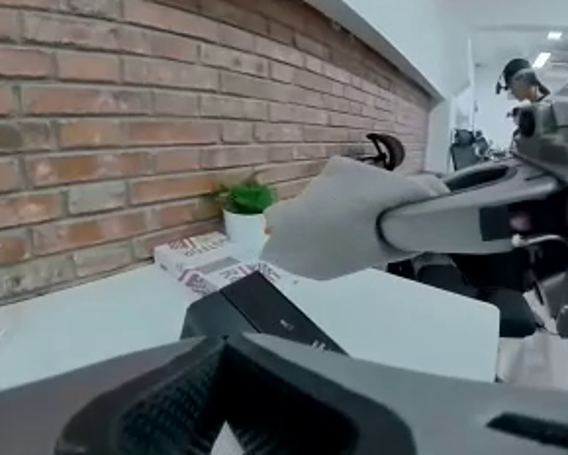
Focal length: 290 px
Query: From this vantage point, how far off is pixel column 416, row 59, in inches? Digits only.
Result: 57
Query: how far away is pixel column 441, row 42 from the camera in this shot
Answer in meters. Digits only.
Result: 1.97
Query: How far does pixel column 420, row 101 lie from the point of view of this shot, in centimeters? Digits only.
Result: 223
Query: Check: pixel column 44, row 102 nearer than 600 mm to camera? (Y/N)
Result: Y.
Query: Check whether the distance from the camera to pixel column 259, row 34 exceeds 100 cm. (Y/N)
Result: N.
